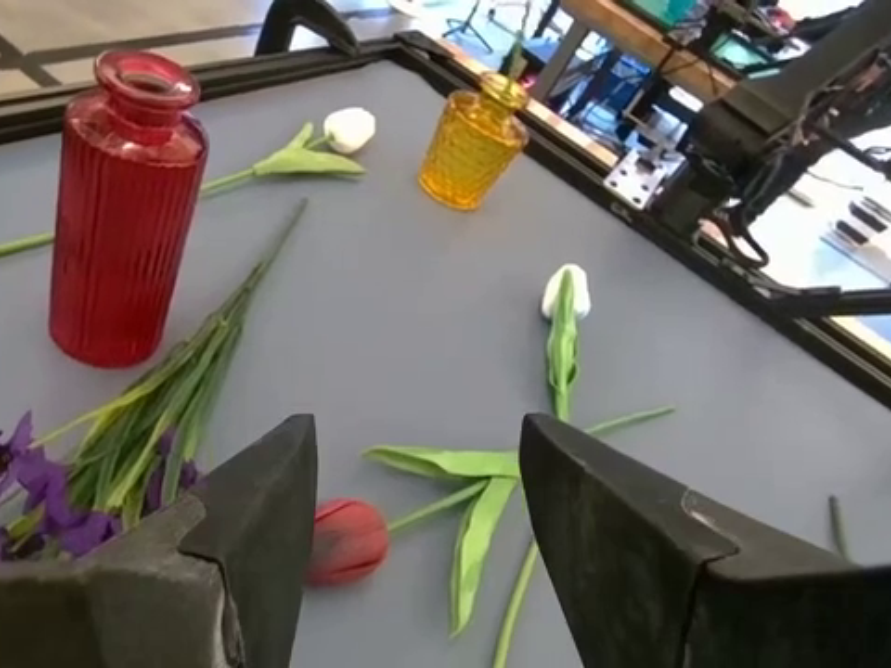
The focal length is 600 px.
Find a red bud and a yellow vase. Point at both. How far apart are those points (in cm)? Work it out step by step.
Red bud: at (351, 539), depth: about 24.4 cm
Yellow vase: at (479, 138), depth: about 47.2 cm
Offset in the image plane: about 25.8 cm
Depth offset = 47.2 - 24.4 = 22.8 cm
Distance = sqrt(offset in the image plane^2 + depth offset^2) = sqrt(25.8^2 + 22.8^2) = 34.4 cm
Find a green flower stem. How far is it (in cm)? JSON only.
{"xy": [472, 490], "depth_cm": 30.6}
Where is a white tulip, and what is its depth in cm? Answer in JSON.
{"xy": [348, 123], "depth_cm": 48.7}
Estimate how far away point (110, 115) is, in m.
0.207
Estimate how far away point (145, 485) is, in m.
0.230
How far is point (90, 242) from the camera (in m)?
0.227
